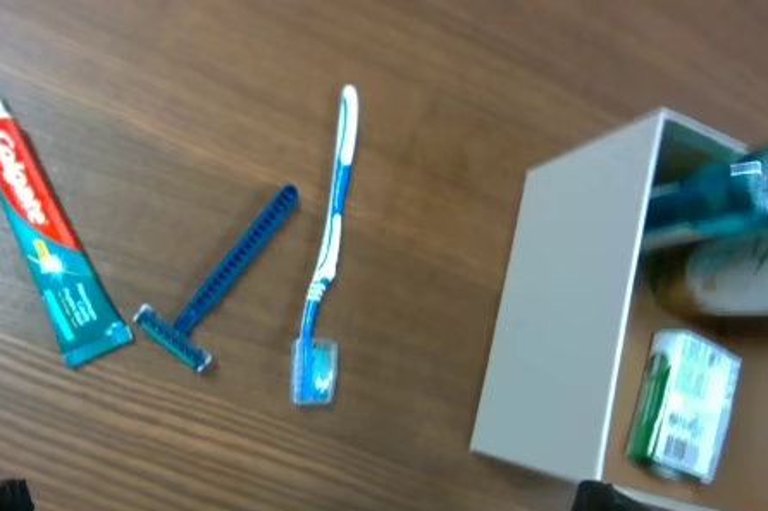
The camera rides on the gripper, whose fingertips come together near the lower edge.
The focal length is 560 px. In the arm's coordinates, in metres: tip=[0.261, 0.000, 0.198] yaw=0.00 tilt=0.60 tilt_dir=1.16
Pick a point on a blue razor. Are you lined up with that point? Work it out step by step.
Blue razor: pixel (221, 283)
Spot straight below the gripper: (196, 407)
Error right in the image ≈ 0.011 m
Error up in the image ≈ 0.066 m
Image right, in the arm's axes = (cos(yaw), sin(yaw)) = (cos(0.00), sin(0.00)) = (1.000, 0.000)
Image up, in the arm's axes = (-sin(yaw), cos(yaw)) = (0.000, 1.000)
Move = error right · image right + error up · image up = 0.011 · (1.000, 0.000) + 0.066 · (0.000, 1.000) = (0.011, 0.066) m
Target = tip + move = (0.261, 0.000) + (0.011, 0.066) = (0.272, 0.066) m
Distance to move = √(0.011² + 0.066²) = 0.067 m
Lined up (within 0.02 m)? 0.067 ≥ 0.02, so no
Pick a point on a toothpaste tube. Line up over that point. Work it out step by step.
Toothpaste tube: pixel (35, 224)
Spot straight below the gripper: (196, 407)
Error right in the image ≈ -0.081 m
Error up in the image ≈ 0.089 m
Image right, in the arm's axes = (cos(yaw), sin(yaw)) = (cos(0.00), sin(0.00)) = (1.000, 0.000)
Image up, in the arm's axes = (-sin(yaw), cos(yaw)) = (0.000, 1.000)
Move = error right · image right + error up · image up = -0.081 · (1.000, 0.000) + 0.089 · (0.000, 1.000) = (-0.081, 0.089) m
Target = tip + move = (0.261, 0.000) + (-0.081, 0.089) = (0.180, 0.089) m
Distance to move = √((-0.081)² + 0.089²) = 0.120 m
Already lined up (within 0.02 m)? 0.120 ≥ 0.02, so no
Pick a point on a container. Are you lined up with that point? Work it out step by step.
Container: pixel (562, 327)
Spot straight below the gripper: (196, 407)
Error right in the image ≈ 0.180 m
Error up in the image ≈ 0.043 m
Image right, in the arm's axes = (cos(yaw), sin(yaw)) = (cos(0.00), sin(0.00)) = (1.000, 0.000)
Image up, in the arm's axes = (-sin(yaw), cos(yaw)) = (0.000, 1.000)
Move = error right · image right + error up · image up = 0.180 · (1.000, 0.000) + 0.043 · (0.000, 1.000) = (0.180, 0.043) m
Target = tip + move = (0.261, 0.000) + (0.180, 0.043) = (0.441, 0.043) m
Distance to move = √(0.180² + 0.043²) = 0.185 m
Lined up (within 0.02 m)? 0.185 ≥ 0.02, so no
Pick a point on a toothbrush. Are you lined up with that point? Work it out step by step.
Toothbrush: pixel (326, 250)
Spot straight below the gripper: (196, 407)
Error right in the image ≈ 0.070 m
Error up in the image ≈ 0.087 m
Image right, in the arm's axes = (cos(yaw), sin(yaw)) = (cos(0.00), sin(0.00)) = (1.000, 0.000)
Image up, in the arm's axes = (-sin(yaw), cos(yaw)) = (0.000, 1.000)
Move = error right · image right + error up · image up = 0.070 · (1.000, 0.000) + 0.087 · (0.000, 1.000) = (0.070, 0.087) m
Target = tip + move = (0.261, 0.000) + (0.070, 0.087) = (0.331, 0.087) m
Distance to move = √(0.070² + 0.087²) = 0.112 m
Lined up (within 0.02 m)? 0.112 ≥ 0.02, so no
